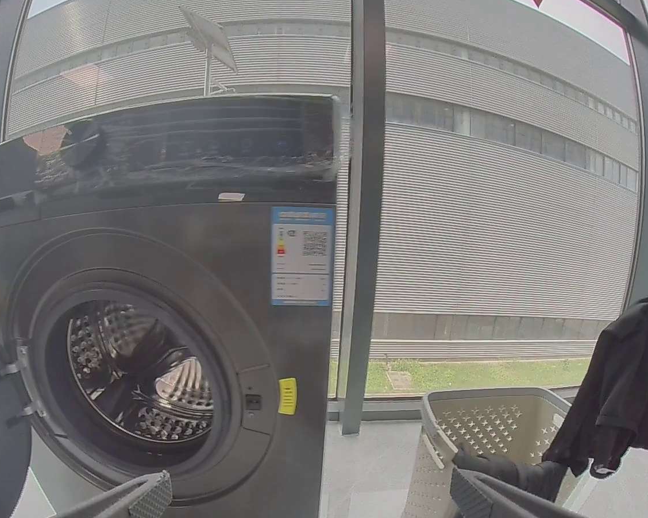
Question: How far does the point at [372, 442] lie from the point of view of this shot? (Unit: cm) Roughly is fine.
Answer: 89 cm

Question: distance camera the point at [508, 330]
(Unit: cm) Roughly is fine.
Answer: 111 cm

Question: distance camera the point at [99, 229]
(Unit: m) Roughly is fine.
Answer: 0.31 m

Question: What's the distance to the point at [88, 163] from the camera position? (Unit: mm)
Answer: 292 mm

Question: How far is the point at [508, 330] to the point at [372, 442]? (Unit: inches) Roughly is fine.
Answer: 29 in

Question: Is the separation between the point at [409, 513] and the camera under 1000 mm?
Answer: yes

